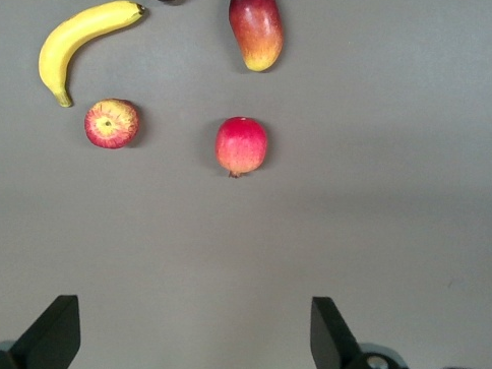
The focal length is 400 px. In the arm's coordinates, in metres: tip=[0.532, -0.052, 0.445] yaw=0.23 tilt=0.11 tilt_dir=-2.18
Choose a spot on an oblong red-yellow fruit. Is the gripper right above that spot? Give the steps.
Oblong red-yellow fruit: at (253, 13)
Going straight down, the gripper lands at: (234, 168)
Error right in the picture: about 0.027 m
Error up in the picture: about 0.203 m
Picture right, in the arm's axes = (cos(yaw), sin(yaw)) = (cos(0.23), sin(0.23)) = (0.974, 0.228)
Picture up, in the arm's axes = (-sin(yaw), cos(yaw)) = (-0.228, 0.974)
Move = error right * picture right + error up * picture up = 0.027 * (0.974, 0.228) + 0.203 * (-0.228, 0.974) = (-0.020, 0.204) m
New position = tip + move = (0.532, -0.052) + (-0.020, 0.204) = (0.512, 0.152) m
Distance to move = sqrt((-0.020)^2 + 0.204^2) = 0.205 m
Lined up (within 0.02 m)? 0.205 >= 0.02, so no
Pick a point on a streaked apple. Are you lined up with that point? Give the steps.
Streaked apple: at (111, 118)
Going straight down, the gripper lands at: (234, 168)
Error right in the picture: about -0.169 m
Error up in the picture: about 0.071 m
Picture right, in the arm's axes = (cos(yaw), sin(yaw)) = (cos(0.23), sin(0.23)) = (0.974, 0.228)
Picture up, in the arm's axes = (-sin(yaw), cos(yaw)) = (-0.228, 0.974)
Move = error right * picture right + error up * picture up = -0.169 * (0.974, 0.228) + 0.071 * (-0.228, 0.974) = (-0.181, 0.031) m
New position = tip + move = (0.532, -0.052) + (-0.181, 0.031) = (0.351, -0.021) m
Distance to move = sqrt((-0.181)^2 + 0.031^2) = 0.184 m
Lined up (within 0.02 m)? 0.184 >= 0.02, so no
